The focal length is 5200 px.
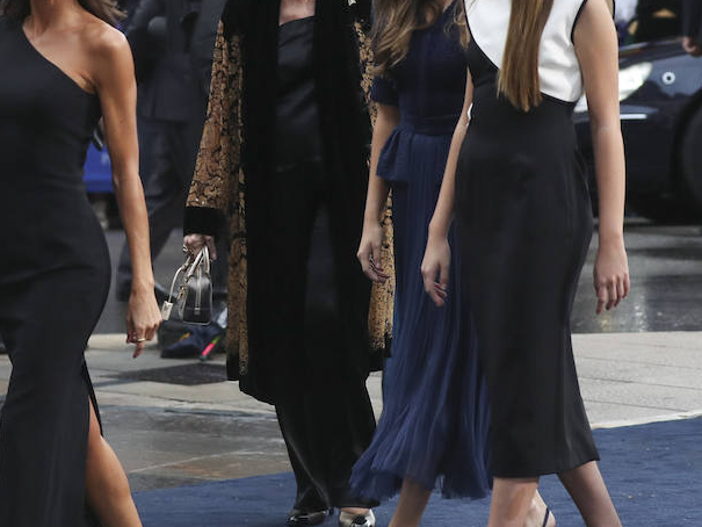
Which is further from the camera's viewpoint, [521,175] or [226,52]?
[226,52]

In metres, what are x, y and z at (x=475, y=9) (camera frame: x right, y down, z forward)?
(0.32, -0.65, 13.38)

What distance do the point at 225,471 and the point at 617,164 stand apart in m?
4.98

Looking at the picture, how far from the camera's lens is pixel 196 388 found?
70.4ft

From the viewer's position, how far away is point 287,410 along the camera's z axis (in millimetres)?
15841

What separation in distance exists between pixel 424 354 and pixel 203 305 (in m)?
0.88

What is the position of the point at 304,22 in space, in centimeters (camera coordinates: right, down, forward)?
(-14, -73, 1569)

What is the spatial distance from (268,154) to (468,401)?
1832 millimetres

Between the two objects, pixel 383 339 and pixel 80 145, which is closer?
pixel 80 145

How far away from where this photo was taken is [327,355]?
1576cm

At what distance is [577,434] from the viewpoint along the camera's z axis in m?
13.3

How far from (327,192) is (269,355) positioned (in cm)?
54

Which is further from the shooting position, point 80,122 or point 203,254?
point 203,254

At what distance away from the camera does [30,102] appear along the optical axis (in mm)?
12593

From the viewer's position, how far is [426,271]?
1374 centimetres

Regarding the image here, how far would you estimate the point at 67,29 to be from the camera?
12835mm

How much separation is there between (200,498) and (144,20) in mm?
7326

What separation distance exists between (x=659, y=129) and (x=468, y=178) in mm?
19466

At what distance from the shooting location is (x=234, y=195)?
15824mm

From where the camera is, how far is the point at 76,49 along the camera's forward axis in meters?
12.8

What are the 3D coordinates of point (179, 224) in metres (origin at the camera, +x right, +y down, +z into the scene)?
(-0.85, -0.19, 25.69)
